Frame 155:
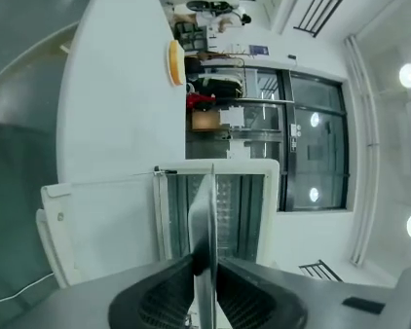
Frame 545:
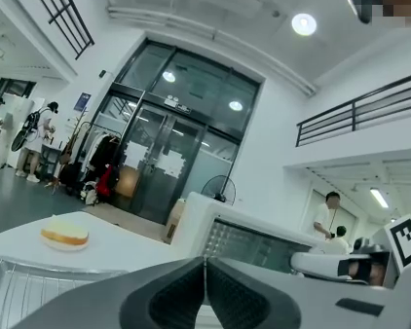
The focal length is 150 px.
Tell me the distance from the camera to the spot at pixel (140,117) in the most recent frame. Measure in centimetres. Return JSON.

{"answer_cm": 316}

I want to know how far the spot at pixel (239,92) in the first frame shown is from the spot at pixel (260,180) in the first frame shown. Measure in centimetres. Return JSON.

{"answer_cm": 303}

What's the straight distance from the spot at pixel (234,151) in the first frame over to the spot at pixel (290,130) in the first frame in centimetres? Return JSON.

{"answer_cm": 138}

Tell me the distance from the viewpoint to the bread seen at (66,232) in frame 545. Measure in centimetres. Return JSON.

{"answer_cm": 29}

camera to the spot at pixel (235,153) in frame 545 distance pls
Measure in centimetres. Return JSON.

{"answer_cm": 348}

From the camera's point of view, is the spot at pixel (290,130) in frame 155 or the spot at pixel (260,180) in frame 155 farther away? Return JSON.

{"answer": "spot at pixel (290,130) in frame 155"}

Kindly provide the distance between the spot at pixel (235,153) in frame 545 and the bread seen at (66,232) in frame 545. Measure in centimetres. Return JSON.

{"answer_cm": 340}

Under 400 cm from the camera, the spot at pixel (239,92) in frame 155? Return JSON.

{"answer": true}

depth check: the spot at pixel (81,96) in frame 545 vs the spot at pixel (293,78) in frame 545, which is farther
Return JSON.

{"answer": "spot at pixel (293,78) in frame 545"}

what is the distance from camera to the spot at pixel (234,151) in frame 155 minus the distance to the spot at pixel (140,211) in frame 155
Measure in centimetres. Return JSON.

{"answer_cm": 296}

